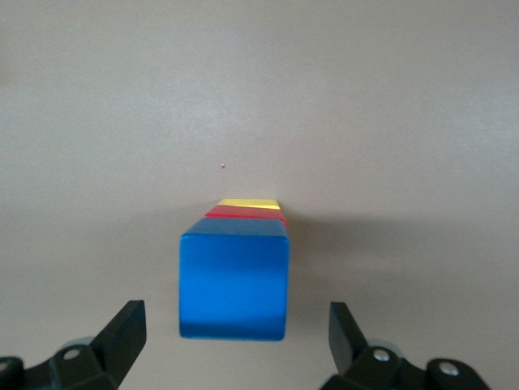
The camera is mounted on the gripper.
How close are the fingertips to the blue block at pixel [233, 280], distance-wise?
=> 0.036 m.
